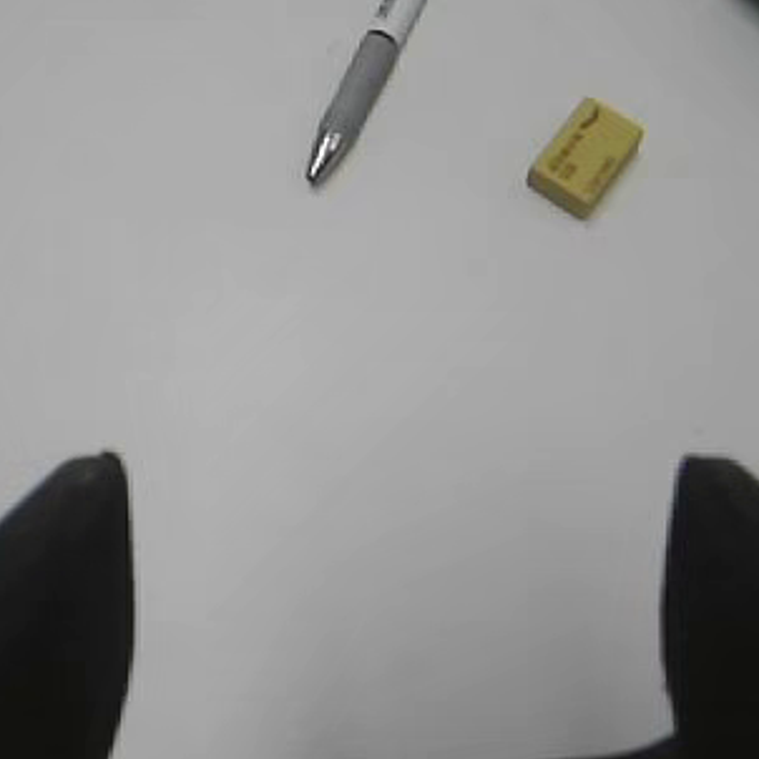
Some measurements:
1. Tell me the width of the yellow eraser at (576, 169) in the real world. Measure in cm.
The yellow eraser at (576, 169): about 2.2 cm.
2. What does the yellow eraser at (576, 169) measure lengthwise? Measure in cm.
3.4 cm, roughly.
3. Need depth of the yellow eraser at (576, 169) from the camera. Measure in cm.
Its depth is about 36.8 cm.
